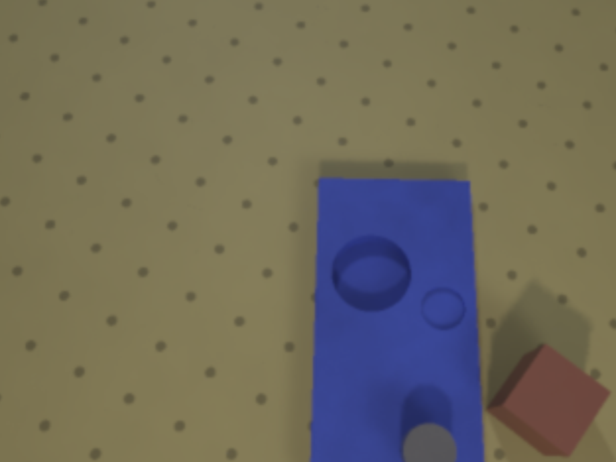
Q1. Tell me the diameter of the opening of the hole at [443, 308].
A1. 23mm

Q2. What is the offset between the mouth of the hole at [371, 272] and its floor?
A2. 11mm

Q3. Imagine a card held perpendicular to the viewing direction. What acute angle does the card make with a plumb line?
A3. 70 deg

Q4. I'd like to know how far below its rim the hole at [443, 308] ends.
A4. 3mm

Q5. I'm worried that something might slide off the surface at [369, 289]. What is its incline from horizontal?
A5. 0 deg

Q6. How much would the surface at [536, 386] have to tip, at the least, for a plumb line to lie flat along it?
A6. 90 deg

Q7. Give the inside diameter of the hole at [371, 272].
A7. 41mm

